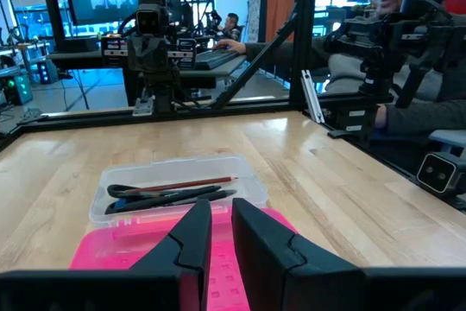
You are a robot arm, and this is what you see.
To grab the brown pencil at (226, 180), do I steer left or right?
right
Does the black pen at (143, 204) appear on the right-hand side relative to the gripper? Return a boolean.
false
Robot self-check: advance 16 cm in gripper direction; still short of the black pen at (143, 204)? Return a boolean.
true
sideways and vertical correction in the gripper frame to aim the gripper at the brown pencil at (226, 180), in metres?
0.040 right and 0.123 down
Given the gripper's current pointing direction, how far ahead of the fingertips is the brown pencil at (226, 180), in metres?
0.297
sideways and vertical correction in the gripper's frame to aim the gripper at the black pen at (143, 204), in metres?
0.077 left and 0.129 down
